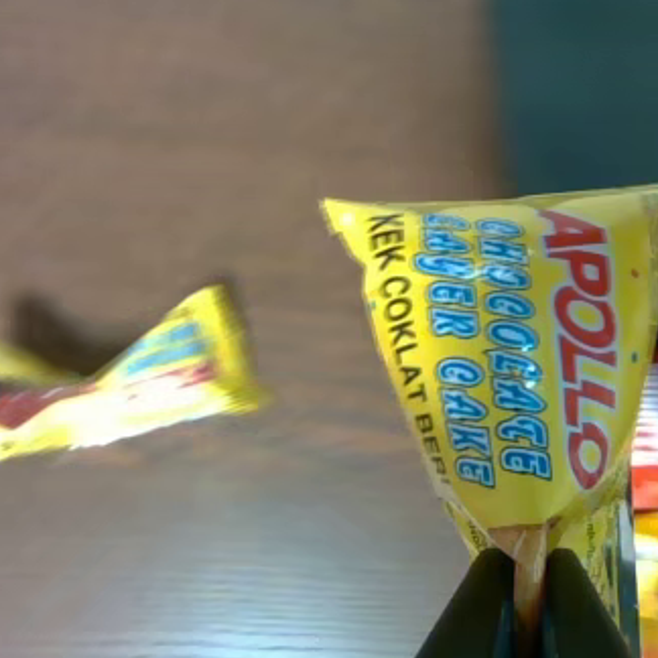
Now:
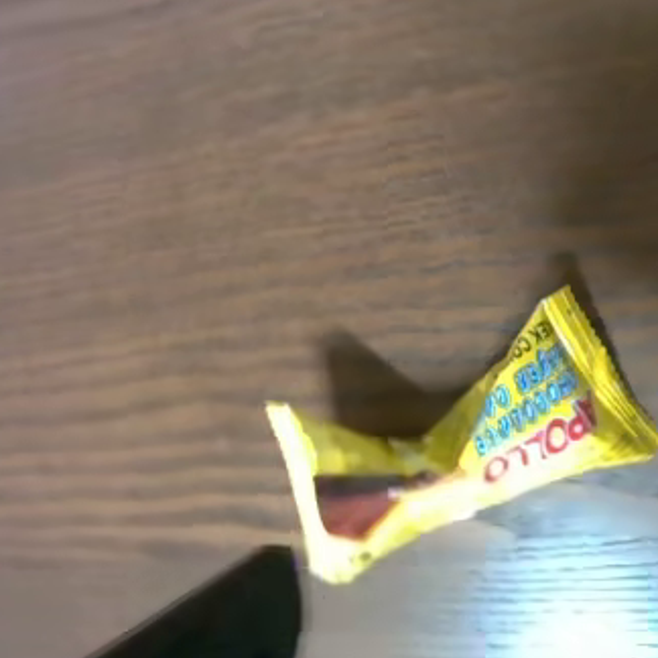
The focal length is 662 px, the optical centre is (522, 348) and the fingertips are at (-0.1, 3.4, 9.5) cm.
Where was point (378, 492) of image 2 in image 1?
[35, 394]
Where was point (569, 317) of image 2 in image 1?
[213, 307]
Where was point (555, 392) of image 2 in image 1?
[189, 350]
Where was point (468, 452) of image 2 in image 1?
[114, 374]
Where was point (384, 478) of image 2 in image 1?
[44, 386]
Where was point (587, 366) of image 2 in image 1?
[220, 341]
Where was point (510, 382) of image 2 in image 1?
[157, 336]
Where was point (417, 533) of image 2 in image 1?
[61, 440]
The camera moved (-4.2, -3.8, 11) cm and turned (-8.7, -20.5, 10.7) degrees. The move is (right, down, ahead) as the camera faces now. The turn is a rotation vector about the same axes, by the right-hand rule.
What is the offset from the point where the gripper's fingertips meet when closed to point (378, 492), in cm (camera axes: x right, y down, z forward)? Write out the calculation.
Same point in image 1: (35, 394)
Lens distortion: small
Corrected for the turn = (35, 394) rotated by (8.7, 20.5, -10.7) degrees = (340, 349)
Parallax in y = 349 - 492 = -143 px
Pixels from centre = 349 - 348 = 1 px
Depth = (focal length × move down - pixels from centre × move ahead) / parallax = (662 × (-3.8) - 1 × 11) / (-143) = (-2515.6 - 11) / (-143) = -2526.6 / (-143) = 17.7 cm
Right of the camera = (x - centre x) × depth / focal length = (378 - 522) × 17.7 / 662 = -3.9 cm
Down from the camera = (y - centre y) × depth / focal length = (492 - 348) × 17.7 / 662 = 3.9 cm
From the fingertips = (right, down, depth) - fingertips = (-3.9, 3.9, 17.7) - (-0.1, 3.4, 9.5) = (-3.8, 0.5, 8.2) cm
Between the fingers? no
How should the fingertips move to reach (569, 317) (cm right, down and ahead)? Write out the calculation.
Same point in image 1: (213, 307)
Lens distortion: small
Corrected for the turn = (213, 307) rotated by (8.7, 20.5, -10.7) degrees = (455, 246)
Parallax in x = 455 - 569 = -114 px
Pixels from centre = 455 - 522 = -67 px
Depth = (focal length × move right - pixels from centre × move ahead) / parallax = (662 × (-4.2) - (-67) × 11) / (-114) = (-2780.4 - (-737)) / (-114) = -2043.4 / (-114) = 17.9 cm
Right of the camera = (x - centre x) × depth / focal length = (569 - 522) × 17.9 / 662 = 1.3 cm
Down from the camera = (y - centre y) × depth / focal length = (317 - 348) × 17.9 / 662 = -0.8 cm
From the fingertips = (right, down, depth) - fingertips = (1.3, -0.8, 17.9) - (-0.1, 3.4, 9.5) = (1.4, -4.2, 8.4) cm
Between the fingers? no
